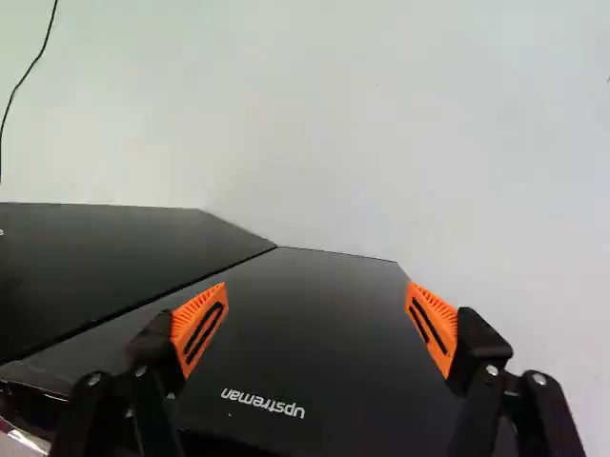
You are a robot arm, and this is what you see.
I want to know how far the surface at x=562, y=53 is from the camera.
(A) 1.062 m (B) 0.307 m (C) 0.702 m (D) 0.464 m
(C) 0.702 m
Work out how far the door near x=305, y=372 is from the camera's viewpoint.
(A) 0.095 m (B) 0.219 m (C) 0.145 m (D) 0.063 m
(B) 0.219 m
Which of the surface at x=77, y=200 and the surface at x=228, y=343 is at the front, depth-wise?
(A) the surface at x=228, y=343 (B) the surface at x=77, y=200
(A) the surface at x=228, y=343
